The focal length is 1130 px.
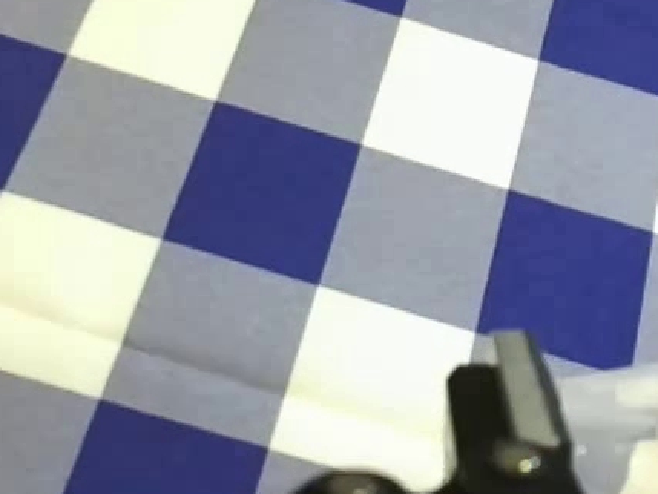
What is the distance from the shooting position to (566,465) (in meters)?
0.126

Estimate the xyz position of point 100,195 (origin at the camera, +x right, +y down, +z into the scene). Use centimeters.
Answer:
(-5.8, -1.3, 29.2)

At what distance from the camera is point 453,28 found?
32.4 cm

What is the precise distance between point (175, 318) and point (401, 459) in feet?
0.213

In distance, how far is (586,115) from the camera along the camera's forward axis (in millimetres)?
313

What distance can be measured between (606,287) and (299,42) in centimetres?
10.9

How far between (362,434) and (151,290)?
0.063 metres

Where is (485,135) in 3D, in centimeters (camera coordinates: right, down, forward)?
(4.3, -3.1, 30.8)

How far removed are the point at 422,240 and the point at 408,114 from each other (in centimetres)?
3.9

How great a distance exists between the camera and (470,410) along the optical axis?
0.487 ft

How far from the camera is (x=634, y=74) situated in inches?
12.65

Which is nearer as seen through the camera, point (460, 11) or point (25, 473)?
point (25, 473)

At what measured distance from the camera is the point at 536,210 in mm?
298

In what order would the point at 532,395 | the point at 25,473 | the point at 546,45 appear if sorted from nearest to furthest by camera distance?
1. the point at 532,395
2. the point at 25,473
3. the point at 546,45

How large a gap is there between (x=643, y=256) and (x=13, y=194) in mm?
164

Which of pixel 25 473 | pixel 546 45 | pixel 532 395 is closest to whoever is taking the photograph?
pixel 532 395

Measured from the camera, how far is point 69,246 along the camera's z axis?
285 millimetres

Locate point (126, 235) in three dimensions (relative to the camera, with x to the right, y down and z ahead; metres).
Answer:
(-0.050, -0.003, 0.287)

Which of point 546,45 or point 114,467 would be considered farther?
point 546,45

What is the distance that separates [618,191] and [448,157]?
0.156 feet

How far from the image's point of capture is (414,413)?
27.0cm

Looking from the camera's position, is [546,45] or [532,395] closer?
[532,395]

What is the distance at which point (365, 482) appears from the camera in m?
0.120
